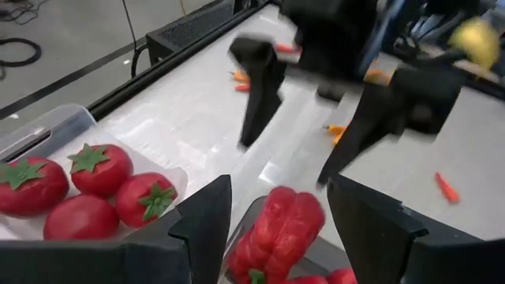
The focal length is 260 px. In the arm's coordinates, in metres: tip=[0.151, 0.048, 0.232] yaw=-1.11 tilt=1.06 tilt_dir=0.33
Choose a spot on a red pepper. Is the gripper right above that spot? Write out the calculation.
Red pepper: at (271, 248)
Spot straight below the gripper: below the picture
Offset right in the picture ≈ 0.036 m
Offset up in the picture ≈ 0.020 m
Picture right, in the arm's axes = (cos(yaw), sin(yaw)) = (cos(-1.11), sin(-1.11)) = (0.445, -0.896)
Picture up, in the arm's axes = (-sin(yaw), cos(yaw)) = (0.896, 0.445)
Move = offset right × picture right + offset up × picture up = 0.036 × (0.445, -0.896) + 0.020 × (0.896, 0.445) = (0.034, -0.023) m
New position = tip + move = (0.151, 0.048) + (0.034, -0.023) = (0.185, 0.025) m
Length of the move = √(0.034² + (-0.023)²) = 0.041 m
Lined up (within 0.02 m)? 0.041 ≥ 0.02, so no
